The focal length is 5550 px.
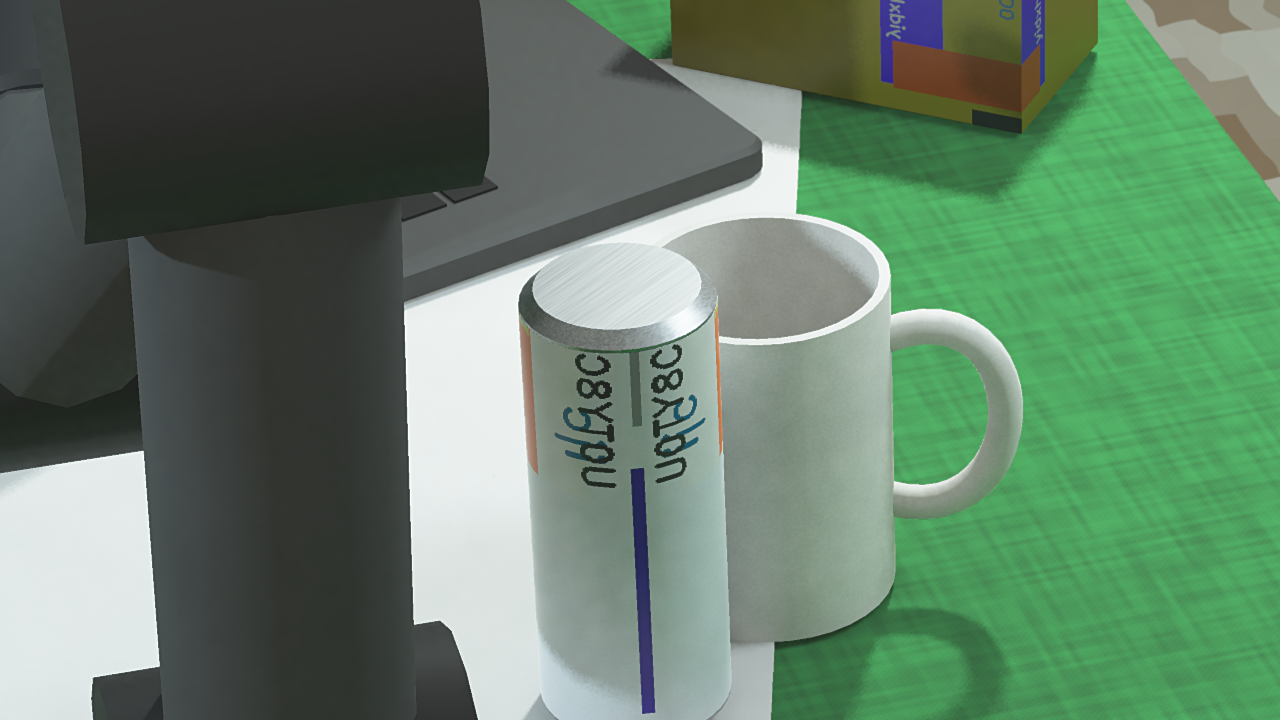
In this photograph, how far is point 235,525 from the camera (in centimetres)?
121.1

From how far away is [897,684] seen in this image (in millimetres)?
1549

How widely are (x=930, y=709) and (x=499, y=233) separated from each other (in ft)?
0.903

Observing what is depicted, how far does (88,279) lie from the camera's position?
1253mm

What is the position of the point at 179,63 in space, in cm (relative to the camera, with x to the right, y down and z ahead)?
(-9.2, -6.0, 111.4)

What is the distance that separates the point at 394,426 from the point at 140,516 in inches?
16.88

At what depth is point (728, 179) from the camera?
1782 millimetres

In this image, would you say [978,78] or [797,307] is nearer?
[797,307]

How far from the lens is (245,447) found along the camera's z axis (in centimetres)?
119.5

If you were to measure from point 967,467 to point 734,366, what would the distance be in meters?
0.093

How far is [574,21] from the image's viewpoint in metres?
1.860

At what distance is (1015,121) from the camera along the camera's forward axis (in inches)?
71.06

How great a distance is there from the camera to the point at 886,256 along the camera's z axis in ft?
5.738

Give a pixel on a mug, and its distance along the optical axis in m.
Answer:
(824,418), 1.531 m

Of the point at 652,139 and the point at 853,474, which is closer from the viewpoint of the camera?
the point at 853,474

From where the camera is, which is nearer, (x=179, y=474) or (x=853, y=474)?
(x=179, y=474)

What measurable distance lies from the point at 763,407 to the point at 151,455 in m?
0.337

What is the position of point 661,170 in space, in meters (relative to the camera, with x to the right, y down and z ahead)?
(0.007, -0.061, 1.772)
